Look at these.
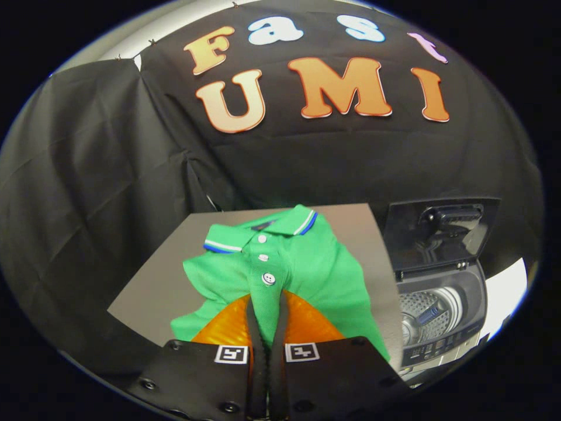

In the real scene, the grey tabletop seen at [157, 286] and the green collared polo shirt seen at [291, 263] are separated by 198 mm, point to point.
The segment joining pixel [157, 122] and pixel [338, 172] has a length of 938 mm.
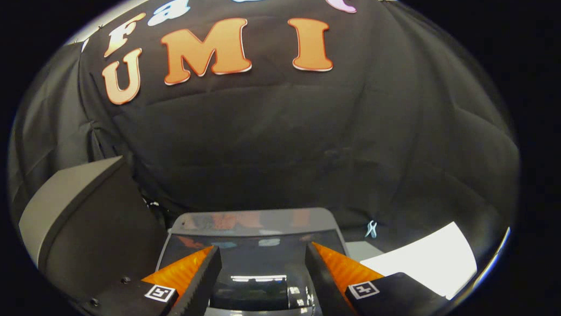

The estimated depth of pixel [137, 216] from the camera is 258 mm.
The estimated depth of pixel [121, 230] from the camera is 196 mm.
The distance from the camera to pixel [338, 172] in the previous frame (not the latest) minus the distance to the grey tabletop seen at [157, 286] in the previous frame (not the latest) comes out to 617 mm.
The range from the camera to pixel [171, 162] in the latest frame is 832 mm.
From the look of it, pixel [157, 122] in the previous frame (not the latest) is 714 mm from the camera.
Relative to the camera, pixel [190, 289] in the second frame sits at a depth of 62 mm.
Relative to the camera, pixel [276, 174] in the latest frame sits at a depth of 874 mm.
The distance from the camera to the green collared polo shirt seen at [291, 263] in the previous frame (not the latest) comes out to 209 mm.
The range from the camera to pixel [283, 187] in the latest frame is 919 mm.
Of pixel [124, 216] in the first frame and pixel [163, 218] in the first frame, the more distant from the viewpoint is pixel [163, 218] in the first frame.
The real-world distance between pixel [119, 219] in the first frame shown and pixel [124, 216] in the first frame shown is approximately 28 mm.
